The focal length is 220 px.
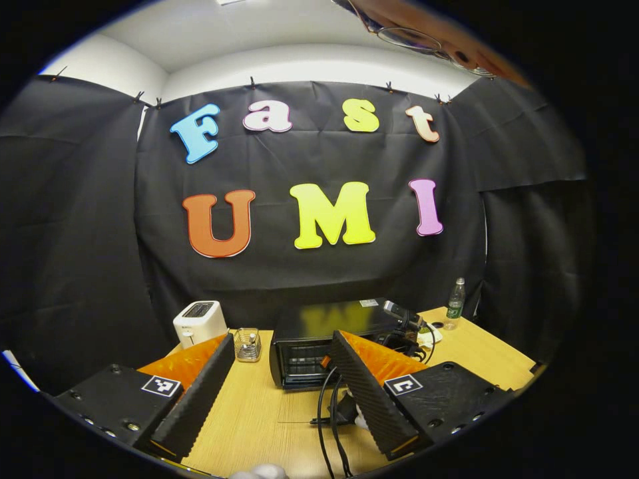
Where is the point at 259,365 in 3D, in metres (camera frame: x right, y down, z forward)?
(-0.156, 0.410, 0.488)

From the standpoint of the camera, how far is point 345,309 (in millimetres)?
528

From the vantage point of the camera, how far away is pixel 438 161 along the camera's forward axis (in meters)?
0.861

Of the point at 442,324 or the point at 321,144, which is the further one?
the point at 321,144

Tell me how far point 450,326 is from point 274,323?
2.211 feet

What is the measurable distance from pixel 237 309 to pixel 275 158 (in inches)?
28.10

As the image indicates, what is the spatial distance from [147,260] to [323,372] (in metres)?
0.828

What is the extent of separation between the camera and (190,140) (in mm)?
732

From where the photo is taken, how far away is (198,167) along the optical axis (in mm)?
746

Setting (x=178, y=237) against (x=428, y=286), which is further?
(x=428, y=286)

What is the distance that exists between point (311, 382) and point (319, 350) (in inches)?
5.04

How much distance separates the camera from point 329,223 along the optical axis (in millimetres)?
820

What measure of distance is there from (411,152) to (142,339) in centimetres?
154.3

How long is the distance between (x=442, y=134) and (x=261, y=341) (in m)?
1.352

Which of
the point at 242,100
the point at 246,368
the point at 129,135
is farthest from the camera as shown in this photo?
the point at 242,100

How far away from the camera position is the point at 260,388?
0.388 m

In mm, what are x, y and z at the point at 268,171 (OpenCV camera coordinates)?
(-198, -315, 800)

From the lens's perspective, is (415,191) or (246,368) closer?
(246,368)

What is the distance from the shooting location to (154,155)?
2.183 feet

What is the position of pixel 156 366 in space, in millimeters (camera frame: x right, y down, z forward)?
(-80, 76, 66)

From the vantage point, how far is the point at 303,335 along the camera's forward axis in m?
0.393

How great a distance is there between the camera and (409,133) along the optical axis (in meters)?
0.874

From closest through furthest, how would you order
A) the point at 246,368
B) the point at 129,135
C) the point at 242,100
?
the point at 246,368 → the point at 129,135 → the point at 242,100
